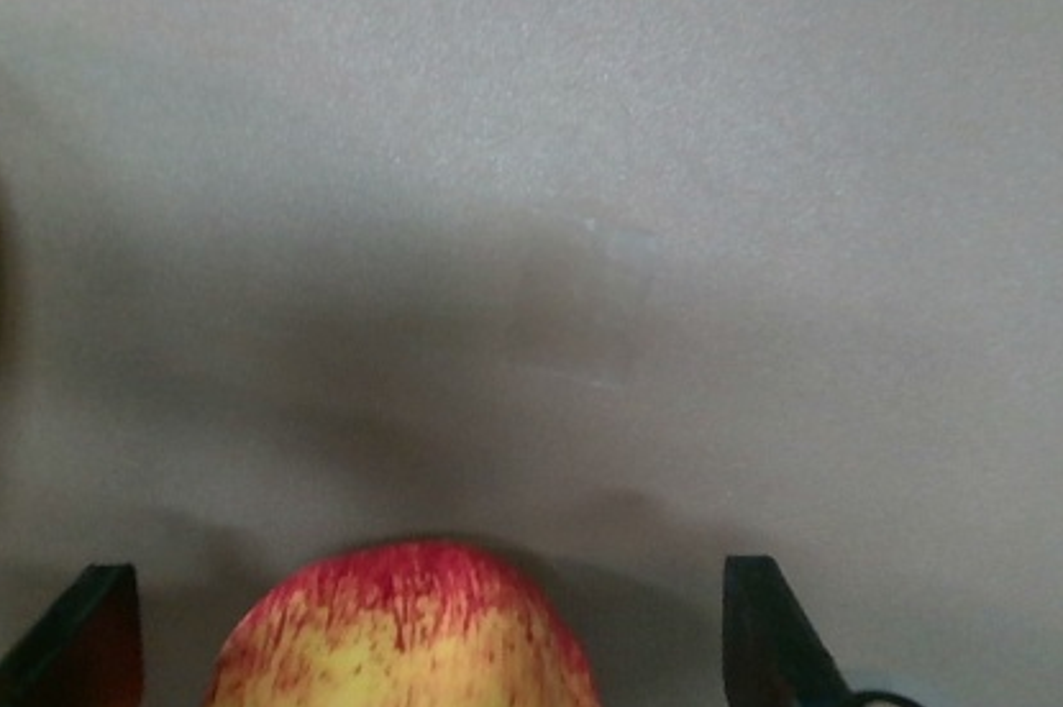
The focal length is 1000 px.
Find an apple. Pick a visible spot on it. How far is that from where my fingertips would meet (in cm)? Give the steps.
Where the fingertips would meet: at (437, 583), depth ≈ 16.4 cm
Apple: at (408, 677), depth ≈ 13.9 cm
Forward = object depth − fingertip depth = 13.9 − 16.4 = -2.5 cm
Right of the fingertips ≈ -0.3 cm
Down from the fingertips ≈ 0.4 cm
Total distance = √(forward² + right² + down²) = √((-2.5)² + (-0.3)² + 0.4²) = 2.5 cm
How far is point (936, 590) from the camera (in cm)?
18.4
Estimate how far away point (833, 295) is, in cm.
18.3
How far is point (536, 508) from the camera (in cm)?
18.3
